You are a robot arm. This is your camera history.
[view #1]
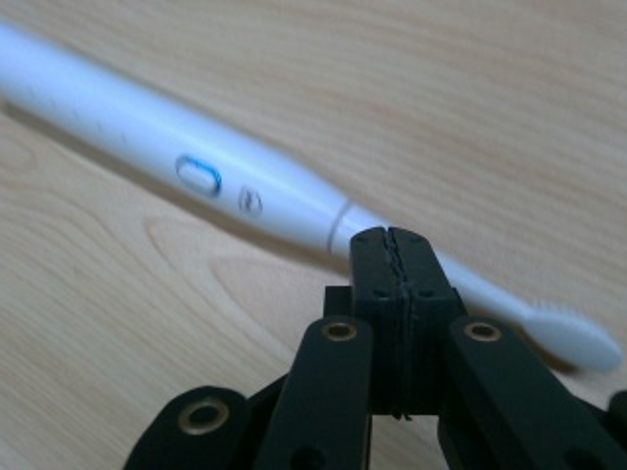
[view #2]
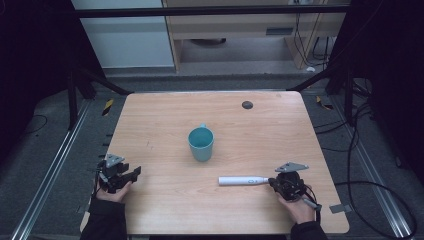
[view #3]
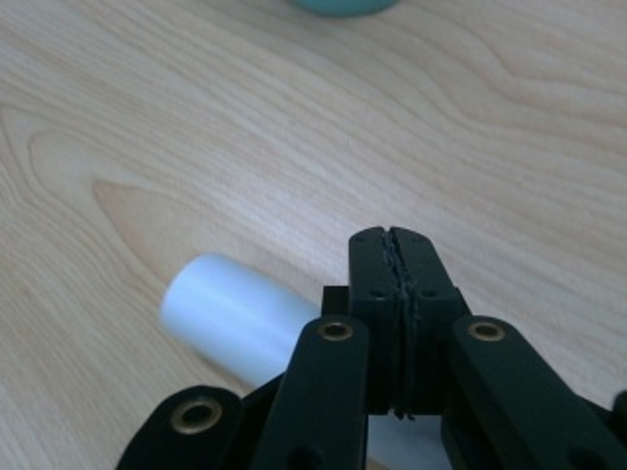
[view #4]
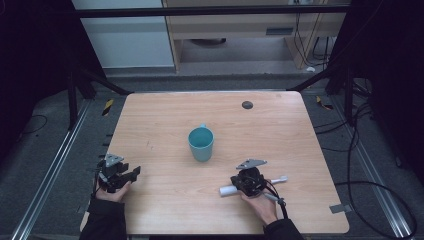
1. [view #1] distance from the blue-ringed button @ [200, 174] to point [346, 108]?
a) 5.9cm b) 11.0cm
a) 5.9cm
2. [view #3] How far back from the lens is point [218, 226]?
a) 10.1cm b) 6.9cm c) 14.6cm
c) 14.6cm
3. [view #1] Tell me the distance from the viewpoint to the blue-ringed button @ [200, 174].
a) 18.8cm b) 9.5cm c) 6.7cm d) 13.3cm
d) 13.3cm
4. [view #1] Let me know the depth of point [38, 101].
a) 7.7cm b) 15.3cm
b) 15.3cm
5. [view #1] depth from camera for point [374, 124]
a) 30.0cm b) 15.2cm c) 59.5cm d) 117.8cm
b) 15.2cm
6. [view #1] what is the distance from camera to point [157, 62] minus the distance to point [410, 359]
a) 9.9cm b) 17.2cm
a) 9.9cm
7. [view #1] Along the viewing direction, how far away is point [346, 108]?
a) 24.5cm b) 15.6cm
b) 15.6cm
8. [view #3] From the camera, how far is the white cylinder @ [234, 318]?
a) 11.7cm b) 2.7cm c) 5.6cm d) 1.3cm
a) 11.7cm
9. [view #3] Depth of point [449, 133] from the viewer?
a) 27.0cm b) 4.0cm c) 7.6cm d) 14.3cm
d) 14.3cm
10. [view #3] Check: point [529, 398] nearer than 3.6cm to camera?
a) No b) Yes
a) No
